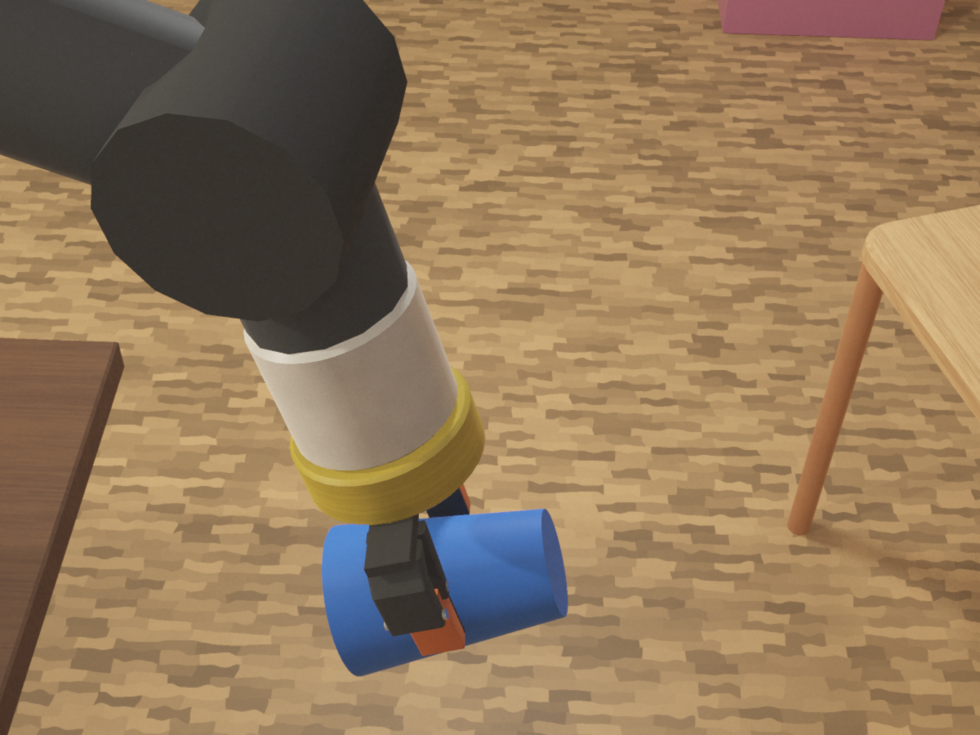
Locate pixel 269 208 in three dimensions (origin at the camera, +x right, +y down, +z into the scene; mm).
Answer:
(-71, -51, 426)

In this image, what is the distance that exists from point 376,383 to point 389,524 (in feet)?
0.221

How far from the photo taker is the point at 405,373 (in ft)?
1.641

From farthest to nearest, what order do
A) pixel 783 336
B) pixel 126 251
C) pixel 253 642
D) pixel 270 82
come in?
pixel 783 336 > pixel 253 642 > pixel 126 251 > pixel 270 82

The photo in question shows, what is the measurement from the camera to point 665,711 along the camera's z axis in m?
1.459

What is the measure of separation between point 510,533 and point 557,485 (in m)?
1.104

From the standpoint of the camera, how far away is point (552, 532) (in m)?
0.608

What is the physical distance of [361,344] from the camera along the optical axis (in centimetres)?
48.3

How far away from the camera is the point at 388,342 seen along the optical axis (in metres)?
0.490

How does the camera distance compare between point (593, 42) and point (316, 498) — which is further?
point (593, 42)

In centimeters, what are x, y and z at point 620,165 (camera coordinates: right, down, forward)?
(21.1, -32.8, 215.3)

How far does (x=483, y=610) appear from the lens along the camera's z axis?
57.8 cm

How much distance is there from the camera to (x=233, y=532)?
1619 millimetres

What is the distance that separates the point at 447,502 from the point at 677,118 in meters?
1.727

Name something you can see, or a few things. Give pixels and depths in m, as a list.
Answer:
- cup (481,572): 0.576 m

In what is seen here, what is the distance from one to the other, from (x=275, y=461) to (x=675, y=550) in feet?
1.698

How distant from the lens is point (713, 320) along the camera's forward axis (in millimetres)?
1900

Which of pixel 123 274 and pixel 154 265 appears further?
pixel 123 274
